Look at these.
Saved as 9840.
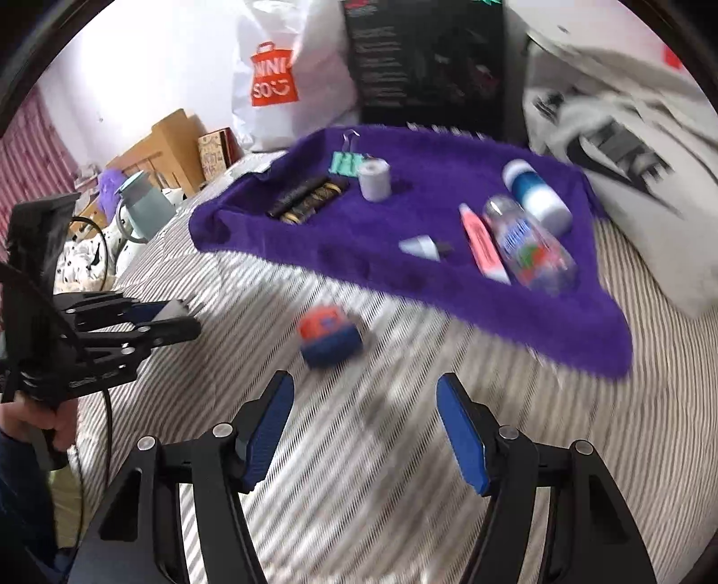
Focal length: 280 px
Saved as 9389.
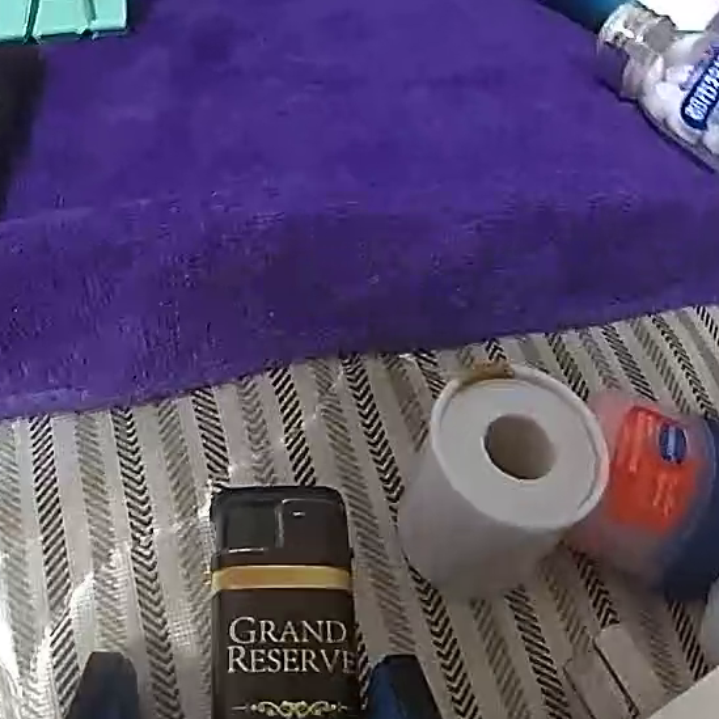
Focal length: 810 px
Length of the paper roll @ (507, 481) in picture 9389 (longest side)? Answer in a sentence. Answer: The span of the paper roll @ (507, 481) in picture 9389 along its longest direction is 4 centimeters.
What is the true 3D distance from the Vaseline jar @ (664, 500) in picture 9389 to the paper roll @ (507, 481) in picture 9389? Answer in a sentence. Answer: The paper roll @ (507, 481) in picture 9389 lies at a distance from the Vaseline jar @ (664, 500) in picture 9389 of about 4 centimeters.
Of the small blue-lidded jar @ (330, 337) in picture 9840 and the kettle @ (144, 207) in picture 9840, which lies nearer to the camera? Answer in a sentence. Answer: Of the small blue-lidded jar @ (330, 337) in picture 9840 and the kettle @ (144, 207) in picture 9840, the camera is closer to the small blue-lidded jar.
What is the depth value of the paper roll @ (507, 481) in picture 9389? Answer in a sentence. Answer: The paper roll @ (507, 481) in picture 9389 is at a depth of 12 centimeters.
